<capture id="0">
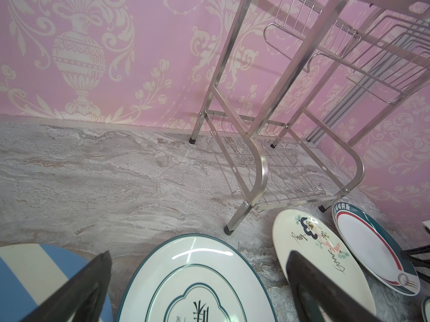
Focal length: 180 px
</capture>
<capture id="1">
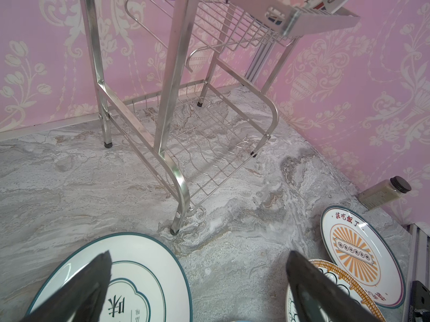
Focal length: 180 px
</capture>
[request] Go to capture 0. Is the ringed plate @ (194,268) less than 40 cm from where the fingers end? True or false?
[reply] True.
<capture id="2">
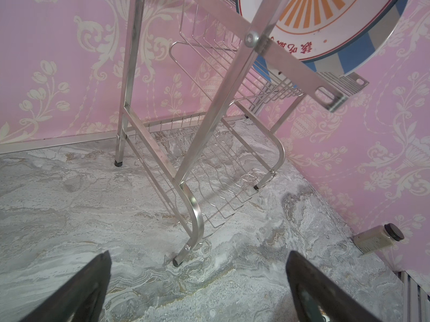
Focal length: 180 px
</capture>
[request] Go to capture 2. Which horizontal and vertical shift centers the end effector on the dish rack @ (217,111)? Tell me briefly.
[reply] The offset is 1.9 cm to the right and 4.7 cm up.
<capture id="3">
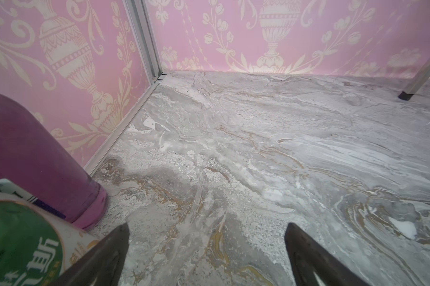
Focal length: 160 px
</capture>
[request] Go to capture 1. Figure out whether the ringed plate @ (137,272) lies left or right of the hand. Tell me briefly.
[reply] Left, no doubt.
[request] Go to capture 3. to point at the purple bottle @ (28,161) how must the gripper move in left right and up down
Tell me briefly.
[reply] Move 13.1 cm to the left and 2.1 cm up.
